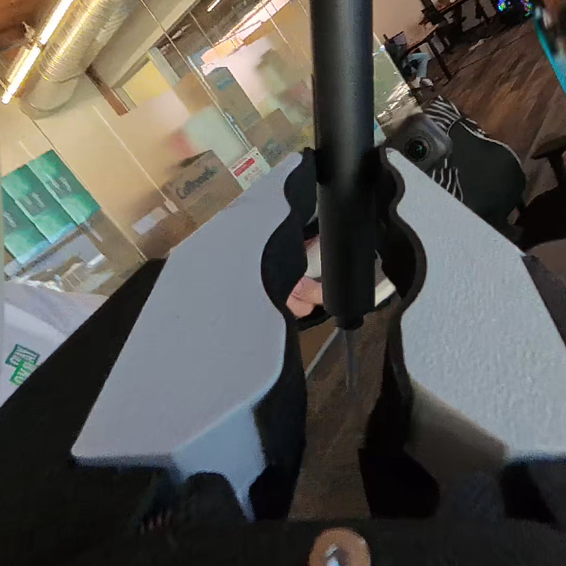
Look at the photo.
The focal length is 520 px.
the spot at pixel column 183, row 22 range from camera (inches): 176.8
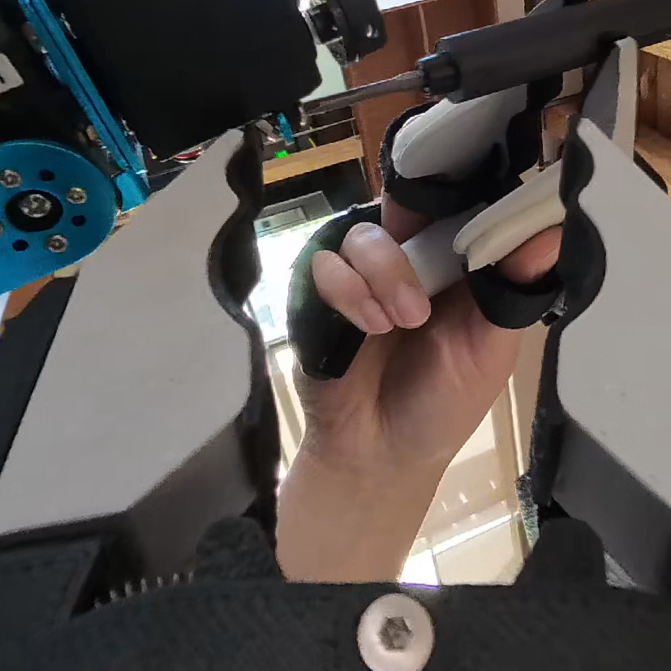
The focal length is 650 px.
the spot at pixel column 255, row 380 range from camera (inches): 3.2
